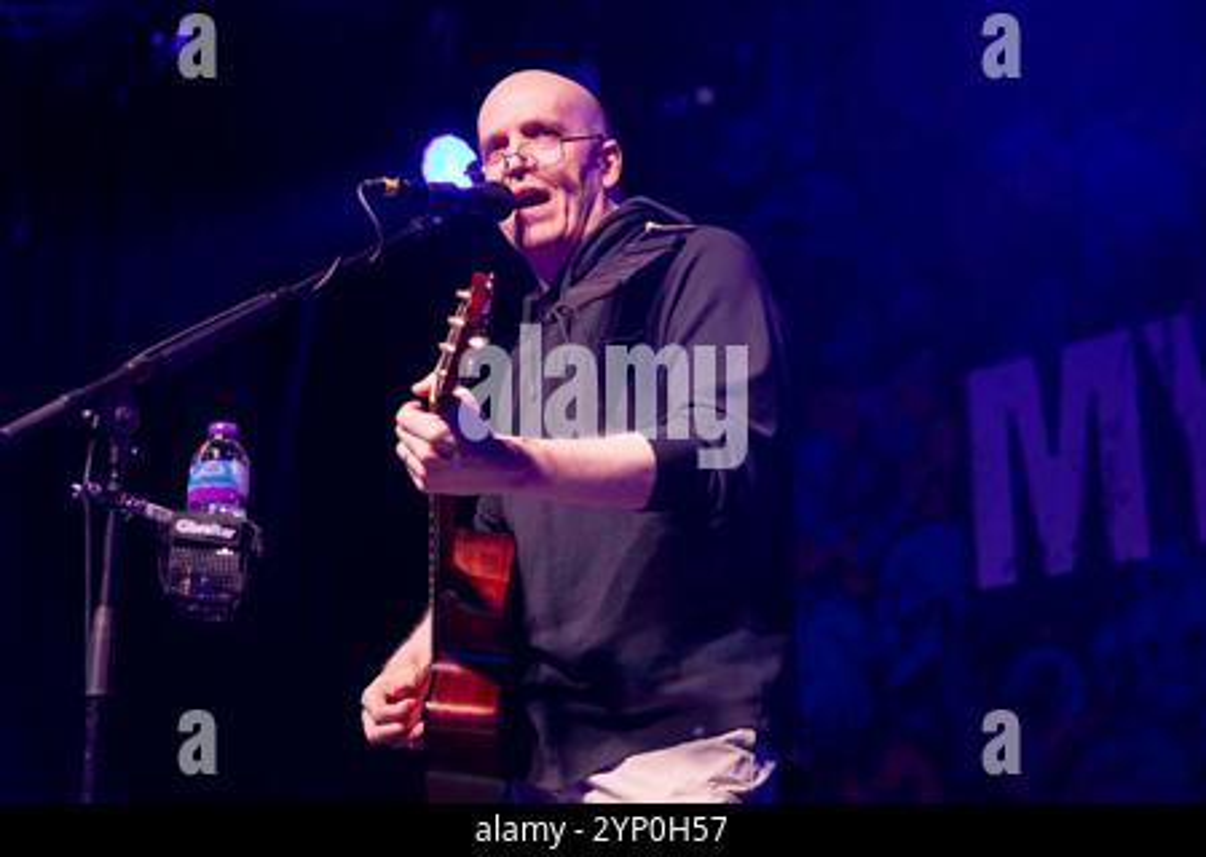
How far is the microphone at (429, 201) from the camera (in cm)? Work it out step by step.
Edges: (364, 196), (516, 203)
Real size across the line of sight ≈ 26.0 cm
Apparent size = sqrt((516 - 364)^2 + (203 - 196)^2) = 152 px
Focal length ≈ 1540 px
Distance = focal length * real size / apparent size = 1540 * 26.0 / 152 = 263.4 cm
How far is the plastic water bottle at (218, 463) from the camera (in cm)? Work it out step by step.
Edges: (218, 420), (218, 513)
Real size across the line of sight ≈ 19.3 cm
Apparent size = 513 - 420 = 93 px
Distance = focal length * real size / apparent size = 1540 * 19.3 / 93 = 319.6 cm
